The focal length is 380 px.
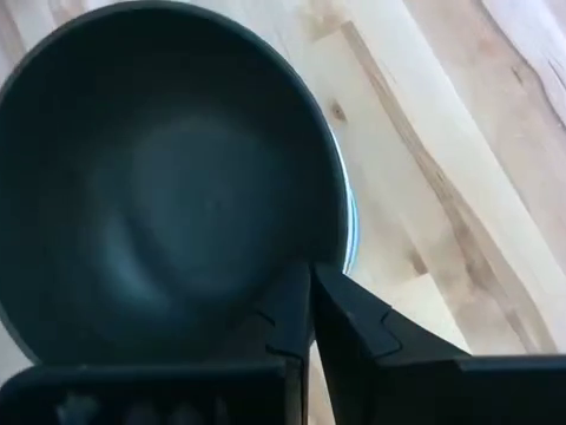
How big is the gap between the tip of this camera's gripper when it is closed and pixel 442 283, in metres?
0.237

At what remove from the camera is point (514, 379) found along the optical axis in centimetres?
3.5

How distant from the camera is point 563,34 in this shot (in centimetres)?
29.7

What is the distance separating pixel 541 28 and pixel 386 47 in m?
0.120

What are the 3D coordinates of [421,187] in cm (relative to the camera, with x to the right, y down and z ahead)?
(11.5, -2.1, 31.7)

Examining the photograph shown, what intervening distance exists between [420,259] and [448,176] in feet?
0.234

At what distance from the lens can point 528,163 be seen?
29.9cm

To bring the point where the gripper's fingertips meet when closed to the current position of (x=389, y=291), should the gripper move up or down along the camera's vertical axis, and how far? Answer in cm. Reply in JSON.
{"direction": "down", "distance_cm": 4.7}

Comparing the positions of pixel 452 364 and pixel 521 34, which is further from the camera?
pixel 521 34

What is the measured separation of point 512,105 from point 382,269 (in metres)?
0.167

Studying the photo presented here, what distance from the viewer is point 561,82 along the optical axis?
0.296m

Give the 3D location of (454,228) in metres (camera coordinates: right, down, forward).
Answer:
(0.139, 0.013, 0.310)

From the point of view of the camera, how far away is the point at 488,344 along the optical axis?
30.1 cm

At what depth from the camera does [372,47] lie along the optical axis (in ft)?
1.082

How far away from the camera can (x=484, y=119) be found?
1.010ft

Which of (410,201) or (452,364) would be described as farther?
(410,201)

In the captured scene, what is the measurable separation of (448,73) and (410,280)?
6.84 inches

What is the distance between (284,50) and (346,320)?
321mm

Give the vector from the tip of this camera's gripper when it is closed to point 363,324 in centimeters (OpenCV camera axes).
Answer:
(0.4, 0.2, -4.0)

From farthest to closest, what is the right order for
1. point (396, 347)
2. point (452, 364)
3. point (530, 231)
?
point (530, 231)
point (396, 347)
point (452, 364)

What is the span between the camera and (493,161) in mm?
305

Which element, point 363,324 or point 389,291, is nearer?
point 363,324

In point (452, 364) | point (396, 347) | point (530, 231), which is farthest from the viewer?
point (530, 231)

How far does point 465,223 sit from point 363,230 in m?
0.081

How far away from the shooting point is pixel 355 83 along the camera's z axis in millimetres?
332

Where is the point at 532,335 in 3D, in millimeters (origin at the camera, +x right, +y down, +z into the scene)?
(193, 96, 295)

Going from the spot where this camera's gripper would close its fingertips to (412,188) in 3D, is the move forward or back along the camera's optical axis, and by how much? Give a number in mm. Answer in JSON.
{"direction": "forward", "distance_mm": 209}
